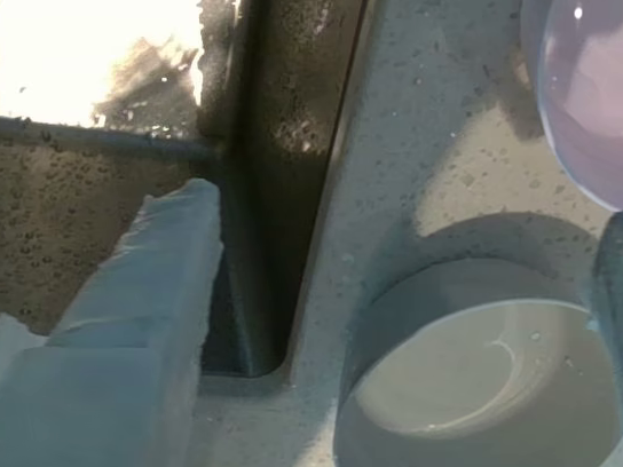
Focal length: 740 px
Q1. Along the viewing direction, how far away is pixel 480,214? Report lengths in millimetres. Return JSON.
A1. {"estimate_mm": 281}

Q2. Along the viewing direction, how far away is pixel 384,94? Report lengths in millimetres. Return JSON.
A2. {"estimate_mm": 253}

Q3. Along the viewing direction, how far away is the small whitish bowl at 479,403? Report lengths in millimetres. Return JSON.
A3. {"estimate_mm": 326}

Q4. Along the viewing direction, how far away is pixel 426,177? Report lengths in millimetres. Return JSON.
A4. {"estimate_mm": 270}

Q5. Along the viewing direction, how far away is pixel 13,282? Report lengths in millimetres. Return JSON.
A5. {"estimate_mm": 357}

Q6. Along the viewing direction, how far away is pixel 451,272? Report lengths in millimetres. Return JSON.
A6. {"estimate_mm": 278}

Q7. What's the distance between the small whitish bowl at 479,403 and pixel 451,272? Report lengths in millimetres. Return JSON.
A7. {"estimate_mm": 81}

